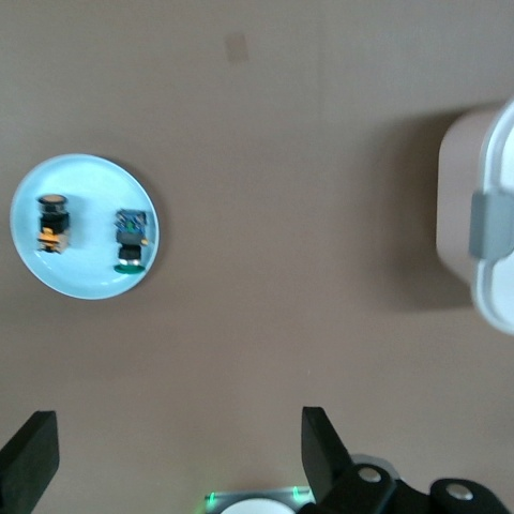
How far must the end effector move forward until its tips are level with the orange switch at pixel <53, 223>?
roughly 343 millimeters
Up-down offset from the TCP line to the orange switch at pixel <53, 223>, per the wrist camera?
up 79 millimeters
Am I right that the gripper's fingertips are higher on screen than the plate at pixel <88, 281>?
no
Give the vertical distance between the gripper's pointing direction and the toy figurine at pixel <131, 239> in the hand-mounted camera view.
up 59 millimeters
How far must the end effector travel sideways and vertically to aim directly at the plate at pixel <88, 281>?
left 152 millimeters / up 2 millimeters
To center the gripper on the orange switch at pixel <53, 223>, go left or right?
left
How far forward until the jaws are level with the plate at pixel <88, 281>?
roughly 394 millimeters
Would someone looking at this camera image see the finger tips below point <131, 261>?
yes
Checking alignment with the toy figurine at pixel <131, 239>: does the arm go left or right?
left
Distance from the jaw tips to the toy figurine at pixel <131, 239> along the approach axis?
roughly 352 millimeters
